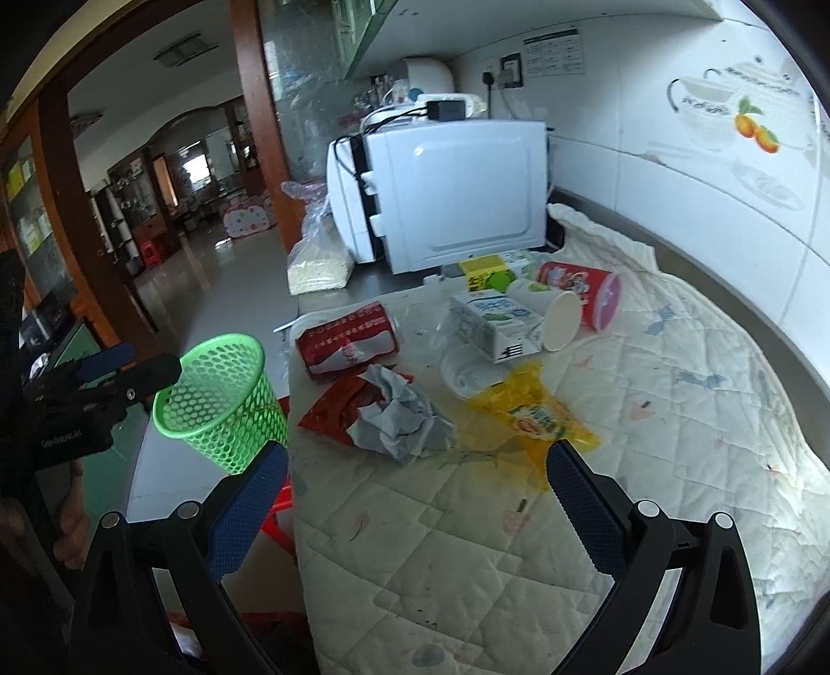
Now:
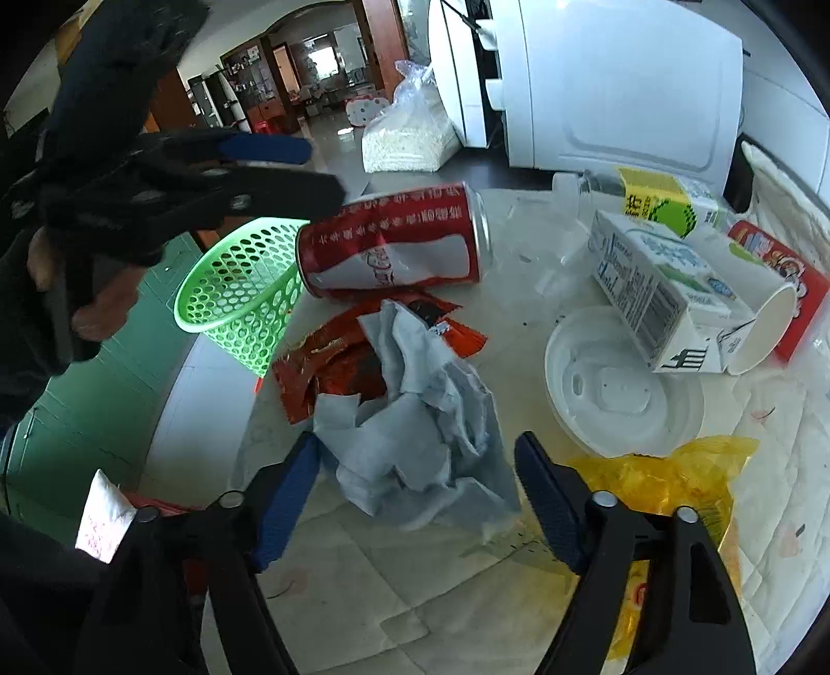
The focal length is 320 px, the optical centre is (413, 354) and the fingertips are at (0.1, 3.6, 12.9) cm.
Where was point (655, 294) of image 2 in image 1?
[484, 329]
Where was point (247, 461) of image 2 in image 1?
[305, 479]
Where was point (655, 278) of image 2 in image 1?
[482, 322]
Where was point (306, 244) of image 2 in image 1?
[305, 350]
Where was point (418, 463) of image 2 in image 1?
[410, 423]
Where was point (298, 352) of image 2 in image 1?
[317, 407]
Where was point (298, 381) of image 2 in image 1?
[329, 419]
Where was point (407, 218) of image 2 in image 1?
[359, 327]
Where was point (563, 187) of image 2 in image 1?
[430, 283]
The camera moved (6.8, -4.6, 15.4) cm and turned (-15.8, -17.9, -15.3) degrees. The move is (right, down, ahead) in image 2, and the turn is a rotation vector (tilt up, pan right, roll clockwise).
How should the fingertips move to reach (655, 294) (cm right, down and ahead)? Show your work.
Match in image 1: (484, 329)
Lens distortion: too large to triangulate
Depth by eye: about 11.3 cm
Right of the camera: about 11.0 cm
Down from the camera: about -2.7 cm
Offset = (right, down, depth) - fingertips = (11.0, -2.7, 11.3) - (0.1, 3.6, 12.9) = (10.9, -6.3, -1.6) cm
Between the fingers? no
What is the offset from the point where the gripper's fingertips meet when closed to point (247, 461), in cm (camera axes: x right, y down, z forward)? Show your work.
Match in image 1: (305, 479)
Lens distortion: large, but it has little effect on this depth
Corrected for the turn = (305, 479) rotated by (15.8, 17.9, 15.3) degrees = (397, 365)
Disparity in x = 397 - 247 = 150 px
Pixels from centre = 397 - 413 = -16 px
Depth = (focal length * move right - pixels from centre * move ahead) / disparity = (320 * 6.8 - (-16) * 15.4) / 150 = (2176 - (-246.4)) / 150 = 2422.4 / 150 = 16.1 cm
Right of the camera: about -9.7 cm
Down from the camera: about 6.3 cm
Offset = (right, down, depth) - fingertips = (-9.7, 6.3, 16.1) - (0.1, 3.6, 12.9) = (-9.8, 2.7, 3.2) cm
Between the fingers? no
